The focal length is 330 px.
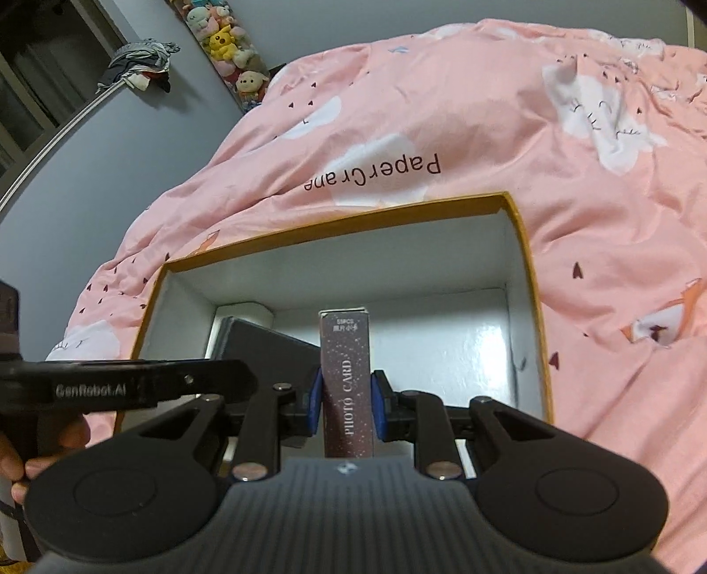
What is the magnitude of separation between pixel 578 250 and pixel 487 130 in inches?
6.33

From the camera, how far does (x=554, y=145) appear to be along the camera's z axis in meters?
0.280

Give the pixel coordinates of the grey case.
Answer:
[269, 353]

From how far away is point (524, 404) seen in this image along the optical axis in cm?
18.4

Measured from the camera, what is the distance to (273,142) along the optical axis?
481 millimetres

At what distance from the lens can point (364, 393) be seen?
0.443 feet

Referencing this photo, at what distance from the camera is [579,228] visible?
0.837 ft

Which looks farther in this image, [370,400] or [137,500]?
[370,400]

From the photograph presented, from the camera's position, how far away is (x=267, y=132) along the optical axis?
1.836ft

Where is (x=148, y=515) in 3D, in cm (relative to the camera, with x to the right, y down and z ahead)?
(-3.4, 3.7, 3.9)

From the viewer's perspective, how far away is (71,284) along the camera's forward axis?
97.8 centimetres

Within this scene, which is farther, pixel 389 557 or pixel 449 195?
pixel 449 195

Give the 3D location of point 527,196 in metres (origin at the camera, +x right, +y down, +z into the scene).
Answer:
(0.174, -0.098, 0.279)

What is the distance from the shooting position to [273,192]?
1.459ft

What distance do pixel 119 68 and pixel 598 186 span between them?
184.5 cm

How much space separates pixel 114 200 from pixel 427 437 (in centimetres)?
156.5

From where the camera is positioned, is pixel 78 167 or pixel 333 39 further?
pixel 333 39

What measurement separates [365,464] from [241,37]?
6.971 feet
